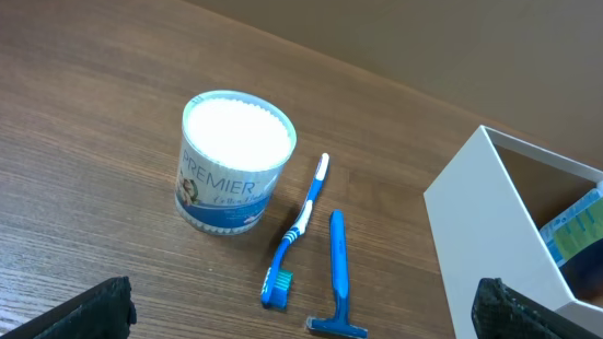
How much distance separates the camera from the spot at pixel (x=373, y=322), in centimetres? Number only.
26.4

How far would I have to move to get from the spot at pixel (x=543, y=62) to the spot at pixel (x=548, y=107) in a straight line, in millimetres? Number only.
91

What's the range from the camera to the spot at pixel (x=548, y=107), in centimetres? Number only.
61.1

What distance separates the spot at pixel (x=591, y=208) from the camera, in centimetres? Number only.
33.8

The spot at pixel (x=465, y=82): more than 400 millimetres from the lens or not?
yes

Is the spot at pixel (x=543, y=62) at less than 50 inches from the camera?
yes

